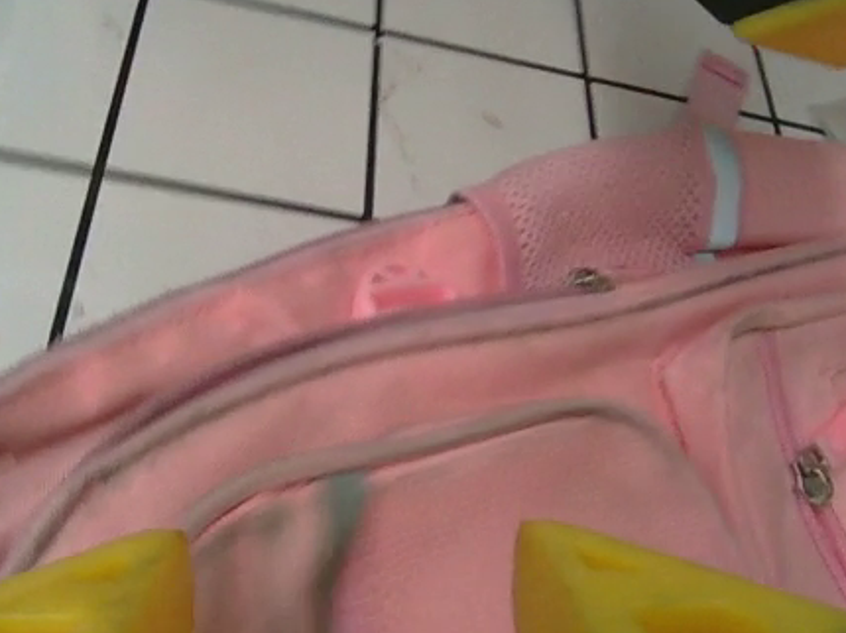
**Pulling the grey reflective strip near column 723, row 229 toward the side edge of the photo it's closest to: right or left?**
Right.

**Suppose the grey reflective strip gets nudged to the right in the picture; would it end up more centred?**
No.

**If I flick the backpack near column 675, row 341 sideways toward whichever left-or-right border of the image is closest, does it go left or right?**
Right.

